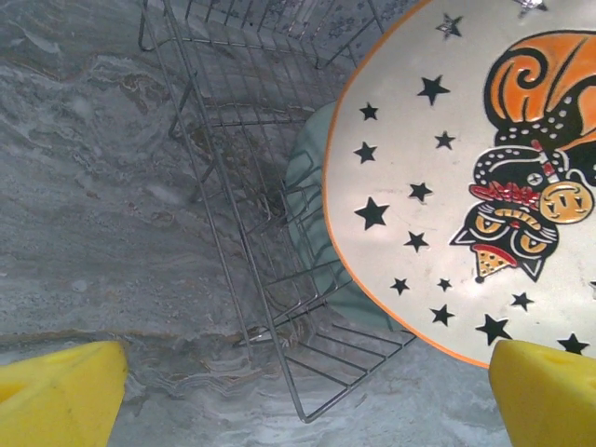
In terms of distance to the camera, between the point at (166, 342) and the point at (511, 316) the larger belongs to the point at (166, 342).
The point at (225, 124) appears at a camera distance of 436 mm.
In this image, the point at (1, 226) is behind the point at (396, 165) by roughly 65 mm.
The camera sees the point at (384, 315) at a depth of 356 mm.
